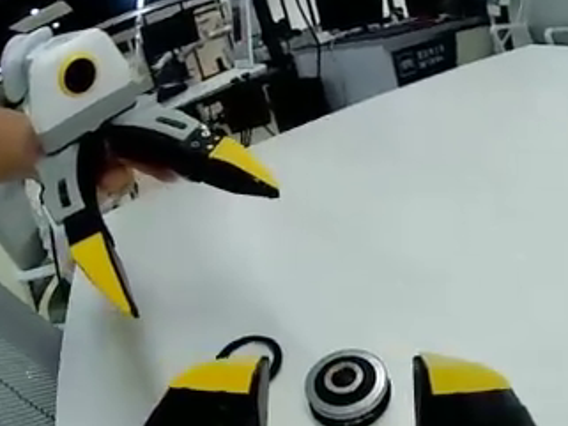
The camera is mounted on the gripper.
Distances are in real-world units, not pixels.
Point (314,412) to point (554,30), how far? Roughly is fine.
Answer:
219 centimeters.
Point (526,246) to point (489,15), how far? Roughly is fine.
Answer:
233 centimeters.
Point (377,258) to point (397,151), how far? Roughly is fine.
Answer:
21 centimeters.
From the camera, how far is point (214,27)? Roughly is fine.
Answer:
373 centimeters.
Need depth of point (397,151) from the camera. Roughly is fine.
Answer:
45 centimeters.
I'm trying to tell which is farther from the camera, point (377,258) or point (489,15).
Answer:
Point (489,15).
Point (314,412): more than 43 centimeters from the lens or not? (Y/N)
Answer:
N.
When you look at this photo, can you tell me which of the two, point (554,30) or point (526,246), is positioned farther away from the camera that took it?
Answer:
Point (554,30).
